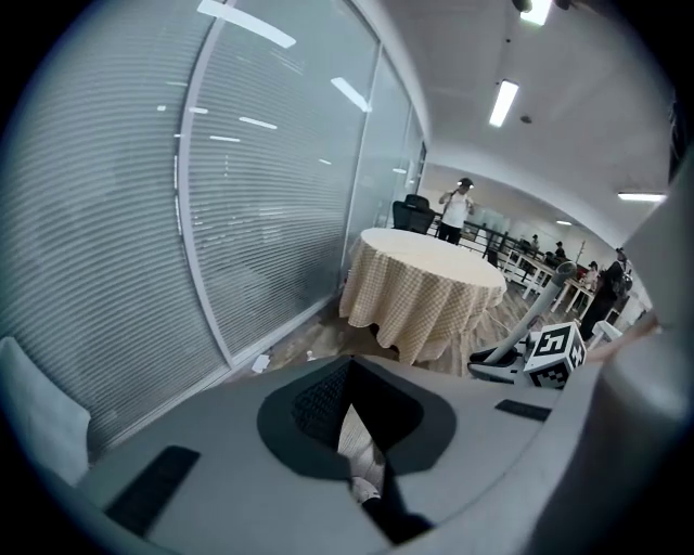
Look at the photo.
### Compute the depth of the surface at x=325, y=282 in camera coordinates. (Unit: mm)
1416 mm

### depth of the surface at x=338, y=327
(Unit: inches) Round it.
51 in

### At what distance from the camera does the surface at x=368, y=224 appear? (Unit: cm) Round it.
170 cm

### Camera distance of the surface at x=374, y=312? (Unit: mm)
882 mm

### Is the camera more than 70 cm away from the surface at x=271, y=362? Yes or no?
yes

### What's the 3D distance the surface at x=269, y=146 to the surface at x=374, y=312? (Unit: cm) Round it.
96 cm

